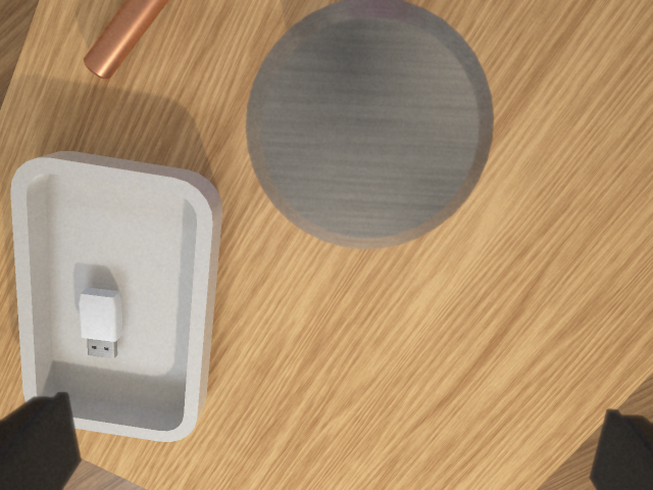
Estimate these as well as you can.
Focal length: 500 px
1. Is the plug at pixel (101, 321) farther from the camera than the can at pixel (369, 123), or is it the other way around?
(1) the plug
(2) the can
1
2. Estimate depth: the tray at pixel (131, 261).
(1) 17.9 cm
(2) 54.4 cm
(3) 26.0 cm
(4) 37.6 cm
3
3. depth of the spot at pixel (200, 218)
(1) 11.2 cm
(2) 23.3 cm
(3) 5.4 cm
2
4. Kindly provide the distance between the spot at pixel (201, 39) and the can at pixel (369, 123).
(1) 27.5 cm
(2) 15.3 cm
2
5. How far from the camera would you say the spot at pixel (403, 403) is?
(1) 55.7 cm
(2) 7.5 cm
(3) 28.5 cm
(4) 14.6 cm
3
6. What is the direct line distance between the spot at pixel (618, 329) and the tray at pixel (131, 261)?
(1) 7.3 cm
(2) 25.7 cm
(3) 48.3 cm
(4) 13.7 cm
2
7. How far is the spot at pixel (618, 329) from where the picture was taken?
(1) 26.4 cm
(2) 102.5 cm
(3) 52.0 cm
(4) 13.4 cm
1
8. I want the depth gap: how far behind the spot at pixel (201, 39) is the spot at pixel (139, 355)?
(1) 5.4 cm
(2) 1.9 cm
(3) 3.2 cm
1
